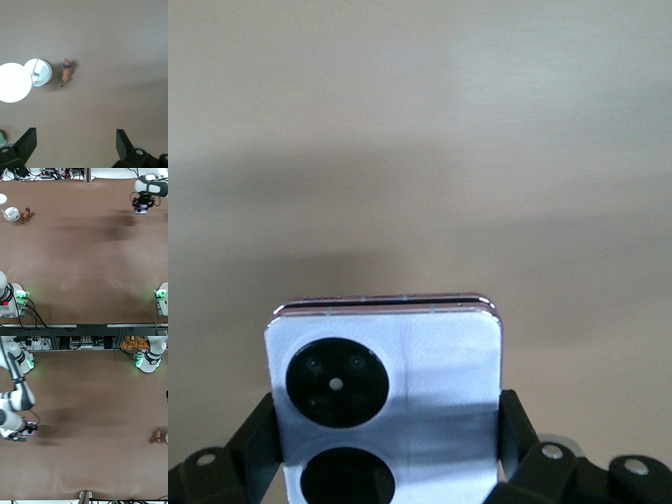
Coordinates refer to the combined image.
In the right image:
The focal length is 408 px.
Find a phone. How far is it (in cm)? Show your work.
Position in the image: (386, 394)
Endpoints: (273, 401), (498, 398)
Size in pixels = sqrt((498 - 273)**2 + (401 - 398)**2) = 225 px
True size ~ 7.4 cm
Distance = focal length * true size / size in pixels = 408 * 7.4 / 225 = 13.4 cm
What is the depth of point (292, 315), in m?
0.13
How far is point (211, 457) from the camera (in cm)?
10.8
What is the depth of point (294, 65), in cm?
21.7
